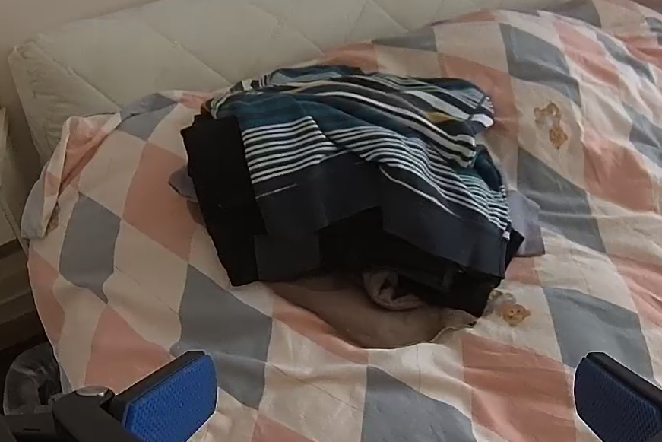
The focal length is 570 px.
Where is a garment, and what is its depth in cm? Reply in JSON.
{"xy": [314, 169], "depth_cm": 66.8}
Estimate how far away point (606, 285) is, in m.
0.75
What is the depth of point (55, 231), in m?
0.79
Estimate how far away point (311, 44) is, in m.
1.19
